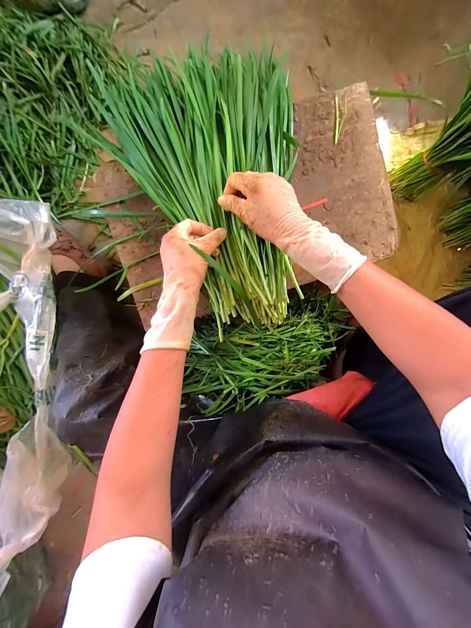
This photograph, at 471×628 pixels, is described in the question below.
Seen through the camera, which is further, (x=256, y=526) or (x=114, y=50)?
(x=114, y=50)

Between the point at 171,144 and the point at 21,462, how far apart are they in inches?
22.81

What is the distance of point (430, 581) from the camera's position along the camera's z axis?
0.500 feet

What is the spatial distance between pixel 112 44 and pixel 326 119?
758mm

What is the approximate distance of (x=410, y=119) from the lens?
73.1 centimetres

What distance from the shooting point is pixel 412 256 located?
72.9 cm

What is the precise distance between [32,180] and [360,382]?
976 millimetres

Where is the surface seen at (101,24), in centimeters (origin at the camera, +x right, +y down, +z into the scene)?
(-39.9, -85.9, 73.0)

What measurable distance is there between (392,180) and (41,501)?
1.098m

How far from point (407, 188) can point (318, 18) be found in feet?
1.871

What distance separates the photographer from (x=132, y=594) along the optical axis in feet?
0.616

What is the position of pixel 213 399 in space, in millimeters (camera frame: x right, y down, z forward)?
(-46, 181, 521)

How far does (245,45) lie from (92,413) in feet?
3.425

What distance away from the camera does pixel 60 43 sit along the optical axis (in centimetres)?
65.1

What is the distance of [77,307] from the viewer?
0.564 meters

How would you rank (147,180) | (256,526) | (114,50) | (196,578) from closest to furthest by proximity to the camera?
(196,578) → (256,526) → (147,180) → (114,50)

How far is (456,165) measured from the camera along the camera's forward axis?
1.879ft

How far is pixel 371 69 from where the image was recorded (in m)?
0.710

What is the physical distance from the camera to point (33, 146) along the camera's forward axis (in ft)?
2.201

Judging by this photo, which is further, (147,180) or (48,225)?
(48,225)

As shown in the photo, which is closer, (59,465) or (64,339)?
(59,465)

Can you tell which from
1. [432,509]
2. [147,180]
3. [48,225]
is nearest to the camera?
[432,509]

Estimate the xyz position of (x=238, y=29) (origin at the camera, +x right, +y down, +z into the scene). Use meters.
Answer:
(0.008, -0.833, 0.720)
